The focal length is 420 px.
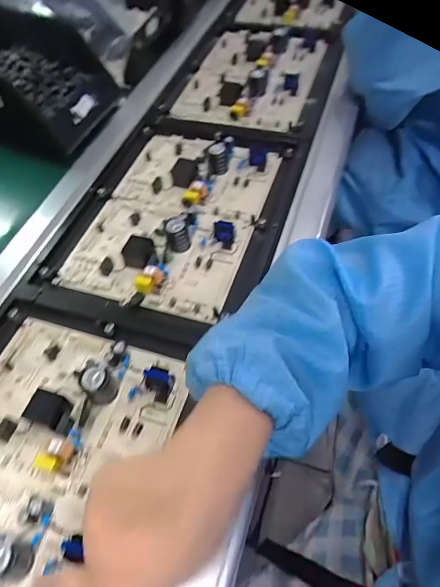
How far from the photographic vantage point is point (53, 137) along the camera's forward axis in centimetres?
58.2

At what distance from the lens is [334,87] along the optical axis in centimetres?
67.8

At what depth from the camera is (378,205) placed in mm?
797

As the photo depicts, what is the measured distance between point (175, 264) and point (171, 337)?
10.6 cm

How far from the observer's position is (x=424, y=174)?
77.0 centimetres

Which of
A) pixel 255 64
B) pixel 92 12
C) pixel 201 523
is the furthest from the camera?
pixel 255 64

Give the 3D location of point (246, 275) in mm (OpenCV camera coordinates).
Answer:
(30, -20, 484)

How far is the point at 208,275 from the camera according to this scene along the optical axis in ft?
1.55

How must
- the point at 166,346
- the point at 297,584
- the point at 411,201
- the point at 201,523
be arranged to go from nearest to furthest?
the point at 201,523, the point at 166,346, the point at 297,584, the point at 411,201

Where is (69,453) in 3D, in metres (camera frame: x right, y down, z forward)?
(-0.128, 0.137, 0.361)

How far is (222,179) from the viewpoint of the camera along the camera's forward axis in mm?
569

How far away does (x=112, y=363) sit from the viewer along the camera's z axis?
1.378 feet

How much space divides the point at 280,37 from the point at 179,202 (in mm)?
422

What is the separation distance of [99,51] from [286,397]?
58.5 cm

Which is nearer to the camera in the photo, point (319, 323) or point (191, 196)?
point (319, 323)

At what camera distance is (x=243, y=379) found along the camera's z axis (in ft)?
0.86

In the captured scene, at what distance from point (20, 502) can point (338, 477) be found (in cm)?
37.7

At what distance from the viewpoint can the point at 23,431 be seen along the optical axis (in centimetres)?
38.8

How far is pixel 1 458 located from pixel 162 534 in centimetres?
21.4

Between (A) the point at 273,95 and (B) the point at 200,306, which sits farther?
(A) the point at 273,95

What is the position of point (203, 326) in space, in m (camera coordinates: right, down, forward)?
(-0.016, 0.033, 0.432)

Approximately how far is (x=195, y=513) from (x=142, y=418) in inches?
6.43

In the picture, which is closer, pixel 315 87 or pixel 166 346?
pixel 166 346
